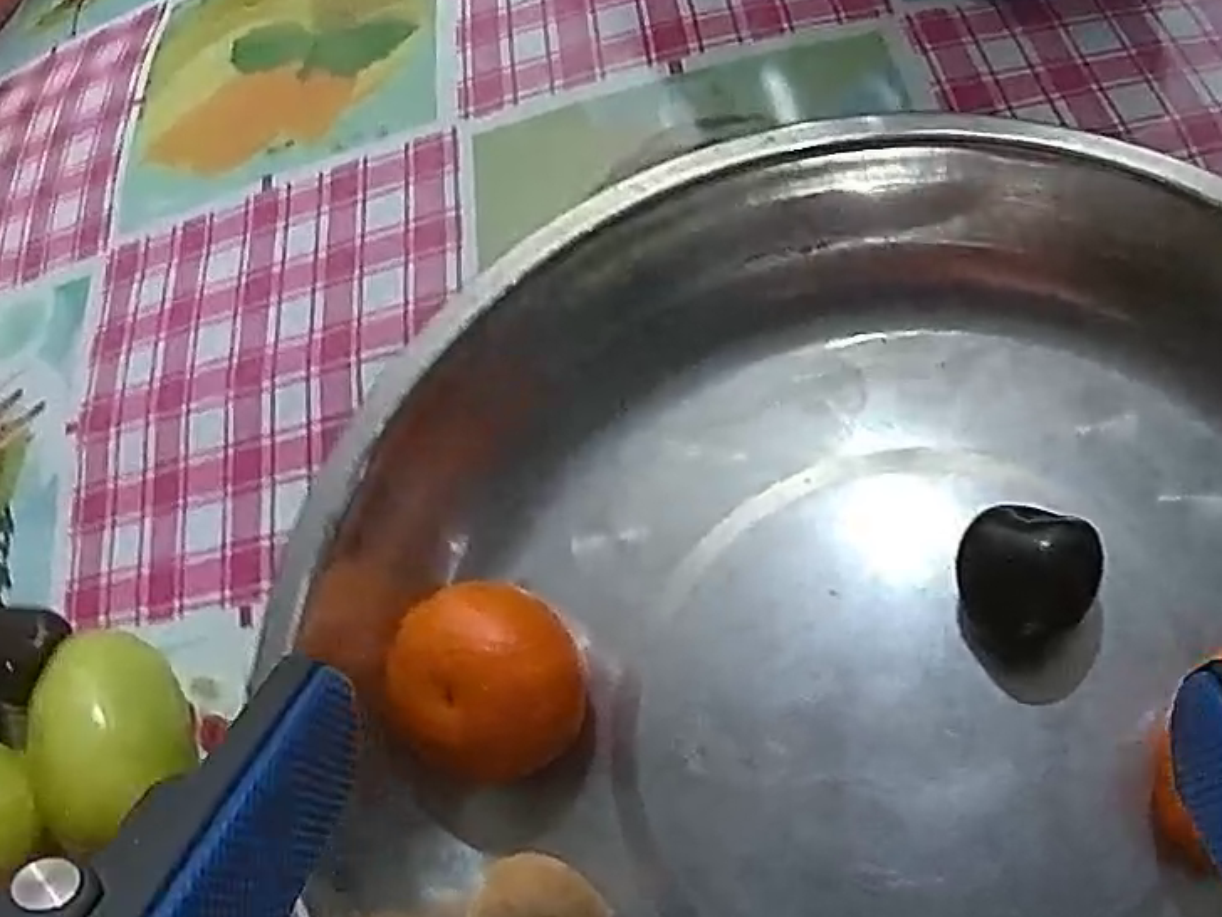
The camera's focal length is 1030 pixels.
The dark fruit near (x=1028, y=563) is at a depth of 16.6cm.
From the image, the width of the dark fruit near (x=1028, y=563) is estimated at 2.5cm.
